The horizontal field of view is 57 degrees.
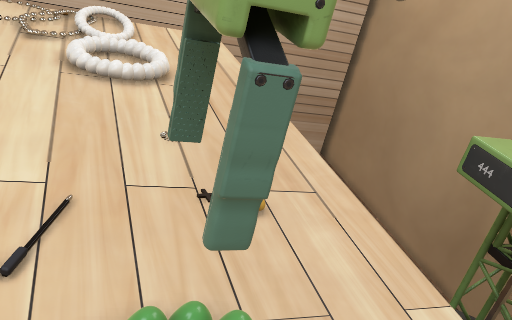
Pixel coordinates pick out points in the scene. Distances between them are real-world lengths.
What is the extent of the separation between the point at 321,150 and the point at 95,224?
2296 mm

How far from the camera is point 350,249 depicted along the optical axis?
1.884 feet

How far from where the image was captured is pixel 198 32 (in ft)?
0.95

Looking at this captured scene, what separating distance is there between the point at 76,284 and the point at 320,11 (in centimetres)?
34.6

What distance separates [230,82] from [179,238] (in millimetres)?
603

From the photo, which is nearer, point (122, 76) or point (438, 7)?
point (122, 76)

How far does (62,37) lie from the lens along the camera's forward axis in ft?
3.50

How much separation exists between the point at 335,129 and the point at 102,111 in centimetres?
196.4

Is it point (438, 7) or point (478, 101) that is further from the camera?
point (438, 7)

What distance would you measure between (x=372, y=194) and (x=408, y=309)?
1.80 metres

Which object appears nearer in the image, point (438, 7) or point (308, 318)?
point (308, 318)

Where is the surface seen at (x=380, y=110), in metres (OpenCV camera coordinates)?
(0.592, -0.235, 2.234)

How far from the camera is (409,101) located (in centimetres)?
204.7

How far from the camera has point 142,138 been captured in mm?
710

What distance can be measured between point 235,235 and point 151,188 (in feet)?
1.28

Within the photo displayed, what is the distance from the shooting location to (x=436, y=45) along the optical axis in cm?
191.5

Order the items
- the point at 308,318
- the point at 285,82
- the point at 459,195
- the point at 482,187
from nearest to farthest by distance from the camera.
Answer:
the point at 285,82, the point at 308,318, the point at 482,187, the point at 459,195

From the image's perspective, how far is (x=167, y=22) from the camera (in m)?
2.07

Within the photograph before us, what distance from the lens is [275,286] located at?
0.48 metres

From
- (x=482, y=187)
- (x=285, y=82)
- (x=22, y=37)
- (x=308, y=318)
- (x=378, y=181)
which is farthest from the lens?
(x=378, y=181)

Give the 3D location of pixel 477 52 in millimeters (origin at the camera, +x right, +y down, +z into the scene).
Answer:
(810, -393, 1719)

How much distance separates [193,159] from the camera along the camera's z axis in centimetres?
68.8

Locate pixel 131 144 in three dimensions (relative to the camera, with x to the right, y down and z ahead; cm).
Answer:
(-18.1, -2.3, 68.4)
